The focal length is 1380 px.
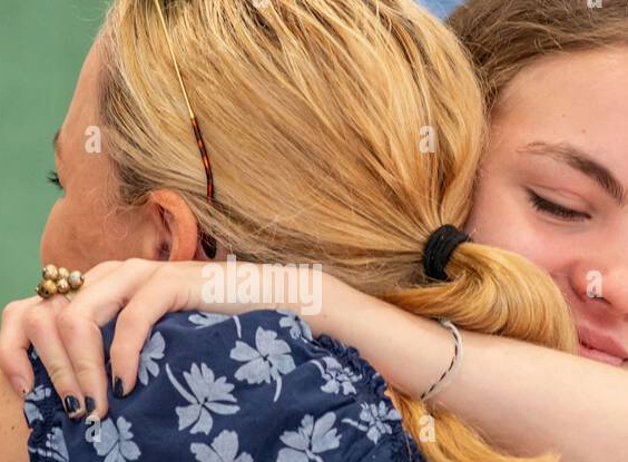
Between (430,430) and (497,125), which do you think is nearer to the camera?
(430,430)

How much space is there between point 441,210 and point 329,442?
0.87 ft

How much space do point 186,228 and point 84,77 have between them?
0.59 ft

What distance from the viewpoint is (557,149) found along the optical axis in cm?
111

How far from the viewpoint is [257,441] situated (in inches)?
30.4

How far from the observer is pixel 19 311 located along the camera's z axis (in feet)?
2.77

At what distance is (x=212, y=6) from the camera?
0.98 metres

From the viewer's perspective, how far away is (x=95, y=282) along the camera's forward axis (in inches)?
32.6

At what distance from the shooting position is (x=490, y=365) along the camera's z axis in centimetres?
90

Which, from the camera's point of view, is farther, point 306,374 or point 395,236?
point 395,236

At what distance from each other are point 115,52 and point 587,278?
398mm

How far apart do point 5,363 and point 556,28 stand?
0.62 m

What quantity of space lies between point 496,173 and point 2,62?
6.24ft

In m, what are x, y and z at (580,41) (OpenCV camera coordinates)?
(0.23, -0.16, 1.20)

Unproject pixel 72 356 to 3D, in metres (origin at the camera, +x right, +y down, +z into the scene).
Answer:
(-0.14, 0.07, 0.80)

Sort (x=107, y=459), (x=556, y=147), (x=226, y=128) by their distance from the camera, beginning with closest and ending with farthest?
(x=107, y=459)
(x=226, y=128)
(x=556, y=147)

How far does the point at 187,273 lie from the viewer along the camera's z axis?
0.84 m

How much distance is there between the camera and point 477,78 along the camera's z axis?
111cm

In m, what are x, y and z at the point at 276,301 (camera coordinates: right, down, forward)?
(-0.02, 0.04, 0.85)

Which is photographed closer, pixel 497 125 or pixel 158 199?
pixel 158 199

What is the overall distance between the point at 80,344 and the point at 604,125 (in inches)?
20.2

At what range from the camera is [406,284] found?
96cm

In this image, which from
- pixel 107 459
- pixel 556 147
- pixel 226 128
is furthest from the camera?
pixel 556 147
